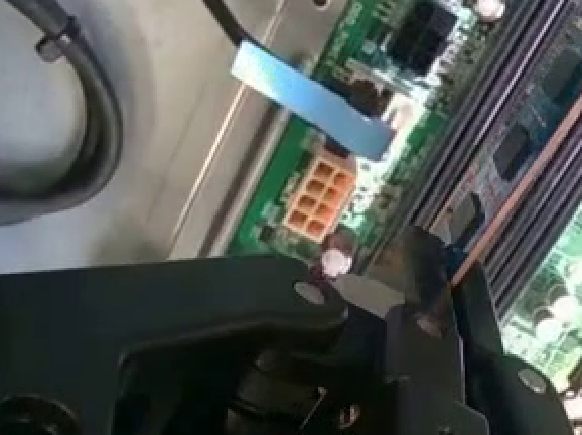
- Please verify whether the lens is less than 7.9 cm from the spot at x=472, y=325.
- nope
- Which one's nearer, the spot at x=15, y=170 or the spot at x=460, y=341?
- the spot at x=460, y=341
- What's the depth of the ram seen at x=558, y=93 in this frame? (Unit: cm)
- 16.9 cm
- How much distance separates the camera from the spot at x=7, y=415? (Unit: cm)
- 7.2 cm
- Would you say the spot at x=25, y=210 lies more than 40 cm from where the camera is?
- nope
